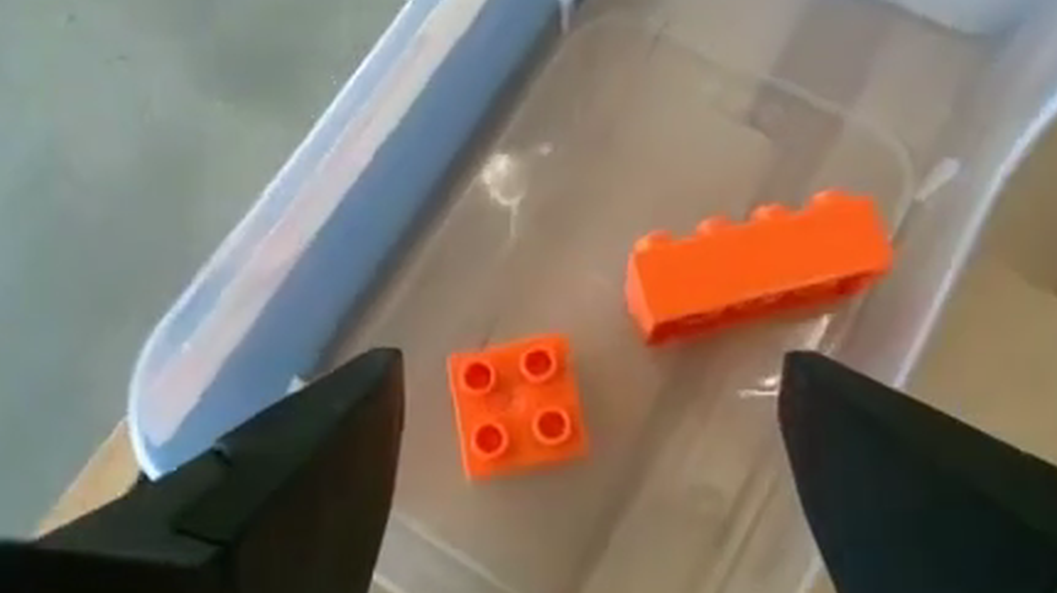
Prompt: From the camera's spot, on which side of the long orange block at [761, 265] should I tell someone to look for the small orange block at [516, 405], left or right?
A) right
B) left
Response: B

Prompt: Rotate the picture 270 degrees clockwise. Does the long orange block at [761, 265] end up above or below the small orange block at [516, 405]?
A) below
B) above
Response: B

